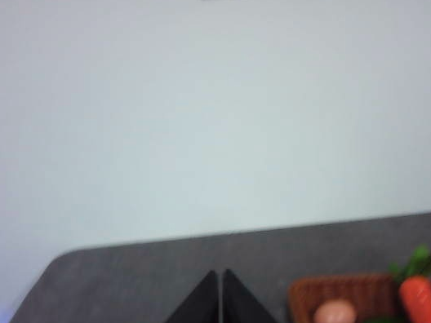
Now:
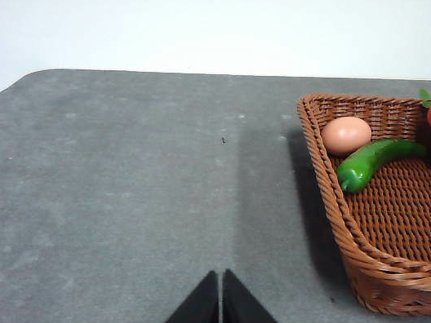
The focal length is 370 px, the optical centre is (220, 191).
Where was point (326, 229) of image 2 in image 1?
out of view
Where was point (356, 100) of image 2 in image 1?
[338, 282]
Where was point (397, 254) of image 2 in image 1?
out of view
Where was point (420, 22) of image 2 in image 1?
[383, 174]
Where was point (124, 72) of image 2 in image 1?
[137, 243]
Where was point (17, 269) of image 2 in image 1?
out of view
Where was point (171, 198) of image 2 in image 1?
out of view
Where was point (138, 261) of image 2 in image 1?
out of view
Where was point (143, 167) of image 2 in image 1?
out of view
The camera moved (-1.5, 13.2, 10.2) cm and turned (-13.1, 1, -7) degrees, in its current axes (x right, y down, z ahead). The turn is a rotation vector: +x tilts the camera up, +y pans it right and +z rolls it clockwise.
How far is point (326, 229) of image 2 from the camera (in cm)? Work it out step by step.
Match in image 1: out of view, so can't triangulate
Depth by eye: about 33.4 cm
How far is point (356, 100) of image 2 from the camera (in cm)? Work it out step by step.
Match in image 1: (338, 282)
Lens distortion: small
Without the rotation = (338, 282) rotated by (13.1, -1, 7) degrees = (321, 208)
Disparity in y = 208 - 100 = 108 px
Pixels from centre = 208 - 191 = 17 px
Depth = (focal length * move down - pixels from centre * move ahead) / disparity = (370 * 13.2 - 17 * 10.2) / 108 = (4884 - 173.4) / 108 = 4710.6 / 108 = 43.6 cm
